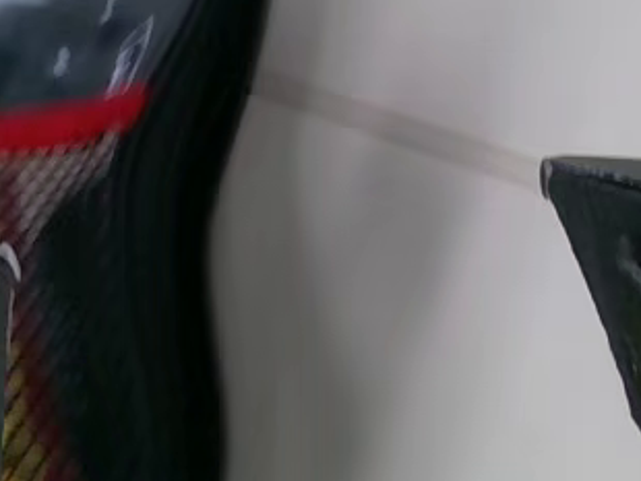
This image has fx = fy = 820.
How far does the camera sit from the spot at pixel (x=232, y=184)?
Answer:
22.4 centimeters
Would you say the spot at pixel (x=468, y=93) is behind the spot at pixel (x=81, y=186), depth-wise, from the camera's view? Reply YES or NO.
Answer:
YES
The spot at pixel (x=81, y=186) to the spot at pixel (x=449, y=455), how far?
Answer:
11.2 centimeters
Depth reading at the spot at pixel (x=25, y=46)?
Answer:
21.6 centimeters
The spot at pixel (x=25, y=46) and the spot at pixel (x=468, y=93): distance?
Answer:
12.6 centimeters
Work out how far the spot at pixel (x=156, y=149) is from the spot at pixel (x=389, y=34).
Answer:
8.0 centimeters
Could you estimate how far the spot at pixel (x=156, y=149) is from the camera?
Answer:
21.2 centimeters
